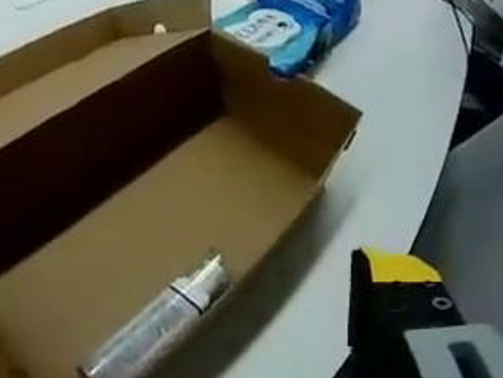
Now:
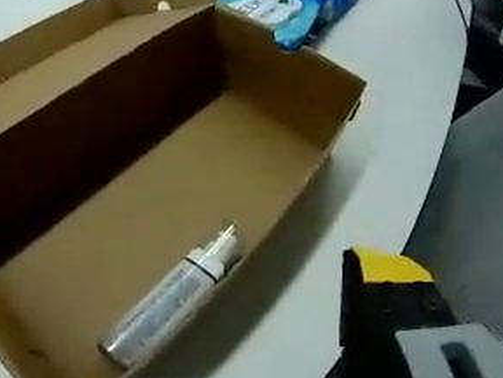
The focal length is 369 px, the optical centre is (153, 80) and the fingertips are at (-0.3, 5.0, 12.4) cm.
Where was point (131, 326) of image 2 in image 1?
[112, 352]
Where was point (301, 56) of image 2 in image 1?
[296, 85]
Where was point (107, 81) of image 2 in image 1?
[101, 103]
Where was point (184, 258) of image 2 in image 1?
[169, 286]
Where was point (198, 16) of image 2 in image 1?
[194, 40]
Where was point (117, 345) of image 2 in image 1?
[98, 370]
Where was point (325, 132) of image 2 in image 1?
[319, 162]
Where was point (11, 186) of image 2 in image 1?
out of view
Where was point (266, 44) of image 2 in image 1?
[261, 71]
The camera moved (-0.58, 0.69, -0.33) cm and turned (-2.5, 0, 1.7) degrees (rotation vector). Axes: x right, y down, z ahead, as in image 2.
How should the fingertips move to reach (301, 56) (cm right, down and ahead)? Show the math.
In image 1: (296, 85)
Lens distortion: small
With the camera's turn undone = (296, 85) rotated by (2.5, 0, -1.7) degrees = (296, 65)
Parallax in y = 65 - 56 = 9 px, too small to triangulate
Depth by eye ≈ 28.1 cm
Right of the camera ≈ 11.9 cm
Down from the camera ≈ -1.9 cm
Offset = (right, down, depth) - fingertips = (11.9, -1.9, 28.1) - (-0.3, 5.0, 12.4) = (12.2, -6.9, 15.7) cm
If I closed now, would that point be between the fingertips? no
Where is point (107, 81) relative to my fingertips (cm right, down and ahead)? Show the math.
In image 1: (101, 103)
Lens distortion: small
With the camera's turn undone = (101, 103) rotated by (2.5, 0, -1.7) degrees = (102, 88)
Parallax in y = 88 - 81 = 7 px, too small to triangulate
Depth by eye ≈ 26.8 cm
Right of the camera = (x - centre x) × depth / focal length = (107 - 153) × 26.8 / 369 = -3.3 cm
Down from the camera = (y - centre y) × depth / focal length = (81 - 80) × 26.8 / 369 = 0.1 cm
Offset = (right, down, depth) - fingertips = (-3.3, 0.1, 26.8) - (-0.3, 5.0, 12.4) = (-3.0, -4.9, 14.4) cm
If I closed now, would that point be between the fingertips? no
